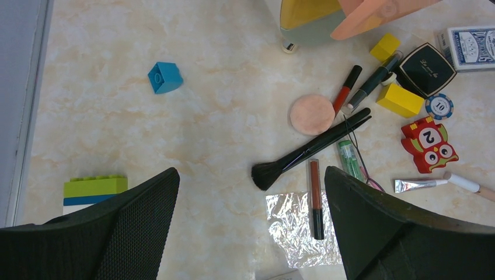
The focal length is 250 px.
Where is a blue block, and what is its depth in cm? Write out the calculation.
Position in the image: (164, 75)
Edges: (159, 61), (170, 91)
Size in pixels = √((170 - 159)² + (91 - 61)²) = 32 px
True size ≈ 4.1 cm
Distance from the camera = focal length · true size / size in pixels = 250 · 4.1 / 32 = 32.0 cm
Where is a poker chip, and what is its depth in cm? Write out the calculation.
Position in the image: (439, 105)
Edges: (433, 95), (445, 118)
Size in pixels = √((445 - 433)² + (118 - 95)²) = 26 px
True size ≈ 3.7 cm
Distance from the camera = focal length · true size / size in pixels = 250 · 3.7 / 26 = 35.6 cm
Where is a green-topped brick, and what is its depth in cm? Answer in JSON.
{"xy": [100, 185], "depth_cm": 30.5}
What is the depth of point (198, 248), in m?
0.33
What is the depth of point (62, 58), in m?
0.36
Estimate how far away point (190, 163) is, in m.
0.34
